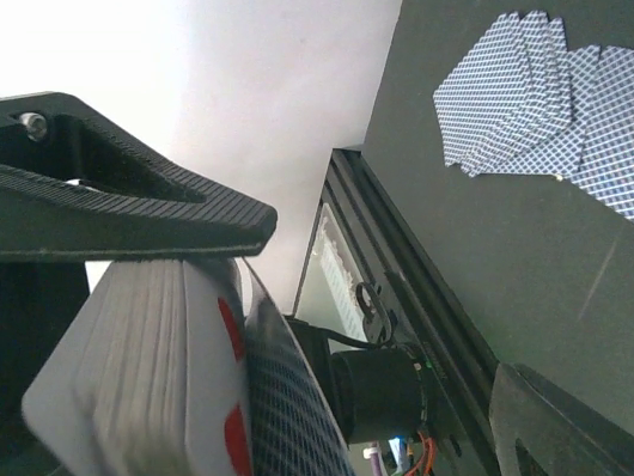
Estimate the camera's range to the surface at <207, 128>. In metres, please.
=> 0.515
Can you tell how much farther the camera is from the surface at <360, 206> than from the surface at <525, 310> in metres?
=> 0.220
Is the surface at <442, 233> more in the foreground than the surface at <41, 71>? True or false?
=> True
